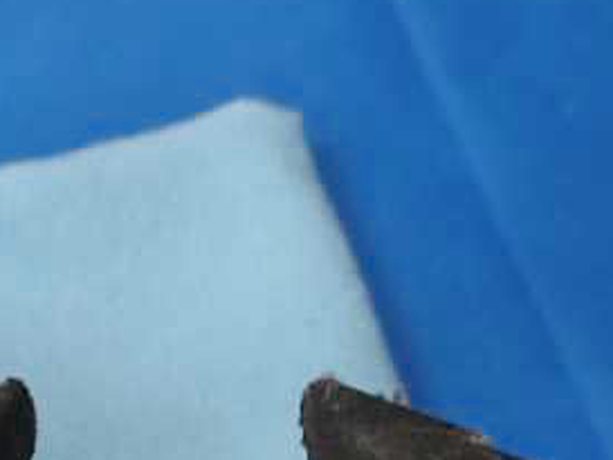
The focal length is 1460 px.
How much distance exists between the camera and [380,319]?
0.444 meters

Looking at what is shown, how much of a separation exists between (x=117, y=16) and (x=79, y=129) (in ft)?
0.166

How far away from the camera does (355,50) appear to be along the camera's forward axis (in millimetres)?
505

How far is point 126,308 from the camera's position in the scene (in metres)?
0.431

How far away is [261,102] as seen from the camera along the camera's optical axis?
19.14 inches

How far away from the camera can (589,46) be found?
0.515 meters

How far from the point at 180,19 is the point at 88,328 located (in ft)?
0.432

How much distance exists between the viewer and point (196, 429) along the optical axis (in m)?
0.412

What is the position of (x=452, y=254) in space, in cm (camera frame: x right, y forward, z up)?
(4.5, 46.0, -0.8)

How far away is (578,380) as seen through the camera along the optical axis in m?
0.437

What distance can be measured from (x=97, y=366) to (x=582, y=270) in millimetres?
154

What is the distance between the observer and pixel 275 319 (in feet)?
1.424

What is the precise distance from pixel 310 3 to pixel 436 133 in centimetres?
6.9

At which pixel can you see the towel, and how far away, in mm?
[117, 339], 425 mm

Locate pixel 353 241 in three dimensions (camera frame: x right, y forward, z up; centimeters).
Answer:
(1.5, 46.0, -0.4)
